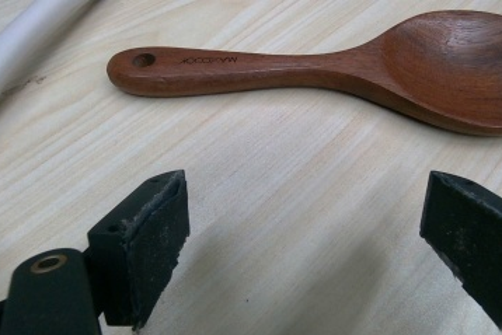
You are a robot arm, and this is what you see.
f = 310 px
Q: Working rightmost-first in the camera view, which should be grasped before the other, the brown handle at <153, 72> or the spoon at <459, 67>?
A: The spoon.
Q: Seen through the back of a slide of this image, which side holds the brown handle at <153, 72>, left or right?
A: Right.
